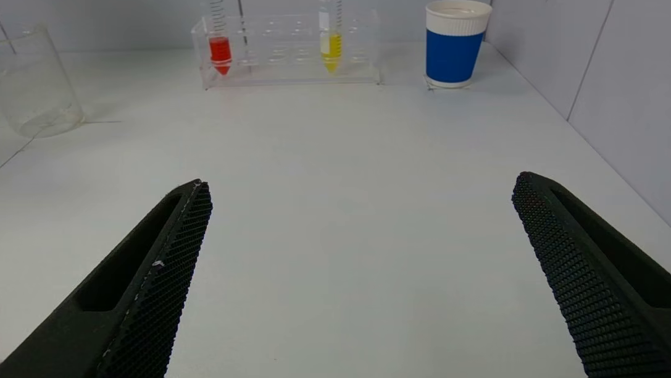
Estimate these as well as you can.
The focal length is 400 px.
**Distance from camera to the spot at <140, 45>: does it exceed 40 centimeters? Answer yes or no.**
Yes.

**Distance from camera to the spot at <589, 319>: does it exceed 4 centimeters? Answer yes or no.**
Yes.

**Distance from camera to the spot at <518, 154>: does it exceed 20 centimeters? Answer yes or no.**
Yes.

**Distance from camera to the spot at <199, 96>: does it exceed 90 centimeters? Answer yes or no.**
No.

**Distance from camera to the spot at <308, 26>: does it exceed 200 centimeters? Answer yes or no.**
No.

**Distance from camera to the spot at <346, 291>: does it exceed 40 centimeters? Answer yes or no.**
No.

